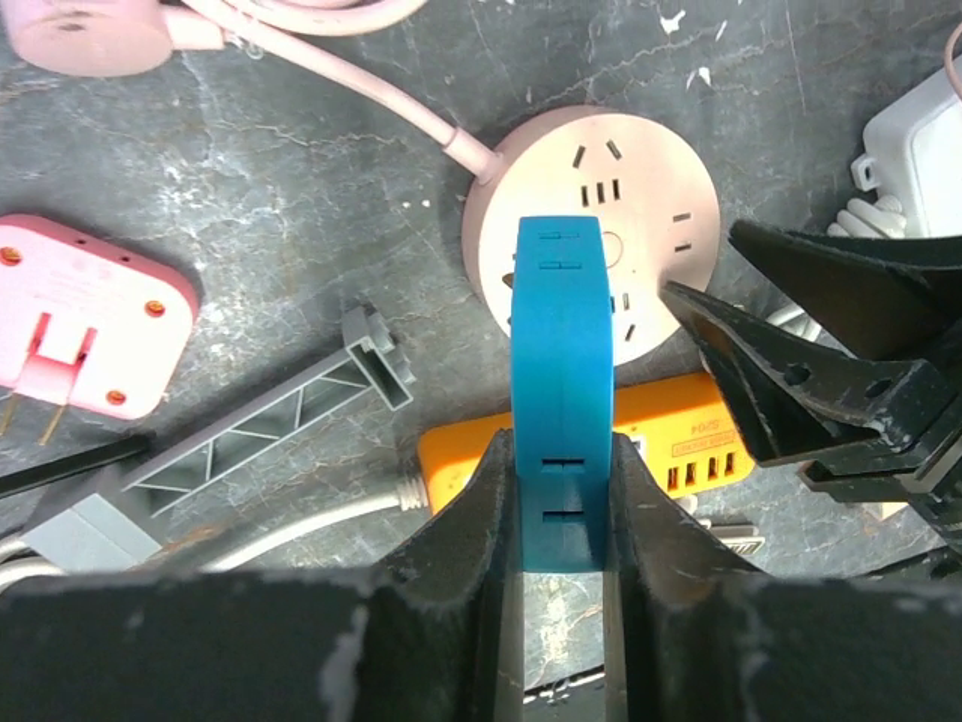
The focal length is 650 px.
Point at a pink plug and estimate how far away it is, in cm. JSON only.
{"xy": [62, 315], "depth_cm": 20.6}
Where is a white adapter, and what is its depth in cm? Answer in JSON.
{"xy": [917, 164], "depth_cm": 28.4}
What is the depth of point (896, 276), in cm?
21.2
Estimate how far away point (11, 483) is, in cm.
21.5
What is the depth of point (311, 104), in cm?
22.0
